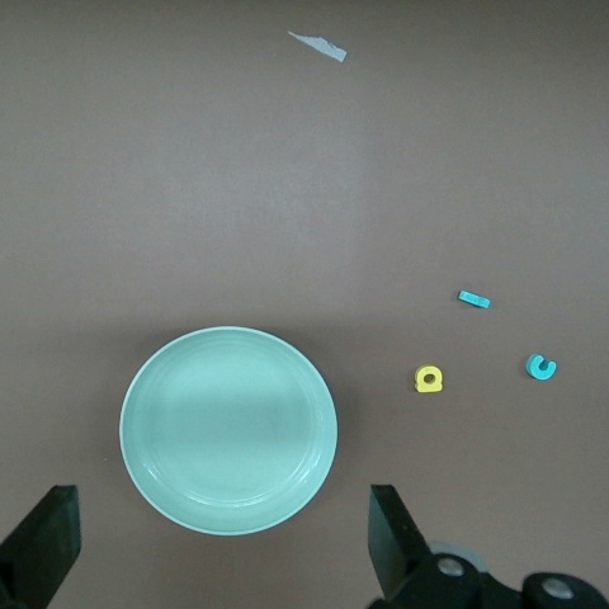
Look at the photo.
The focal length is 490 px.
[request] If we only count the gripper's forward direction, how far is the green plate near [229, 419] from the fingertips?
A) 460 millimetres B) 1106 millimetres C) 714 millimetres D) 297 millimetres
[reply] D
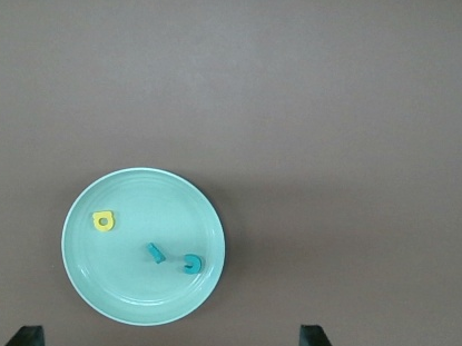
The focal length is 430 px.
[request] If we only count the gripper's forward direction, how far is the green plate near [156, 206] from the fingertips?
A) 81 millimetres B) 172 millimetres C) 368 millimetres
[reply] C
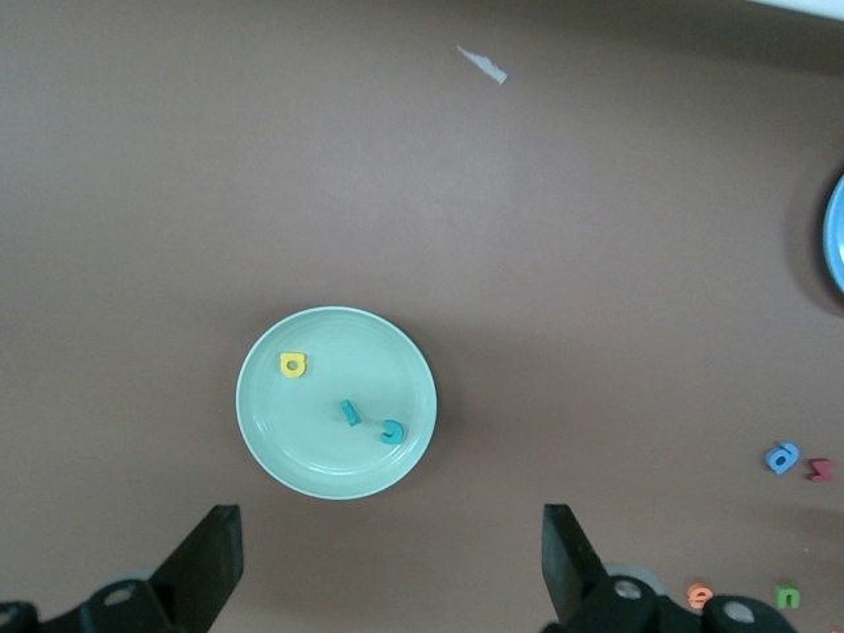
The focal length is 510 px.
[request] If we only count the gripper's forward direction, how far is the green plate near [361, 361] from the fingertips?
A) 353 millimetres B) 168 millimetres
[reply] A
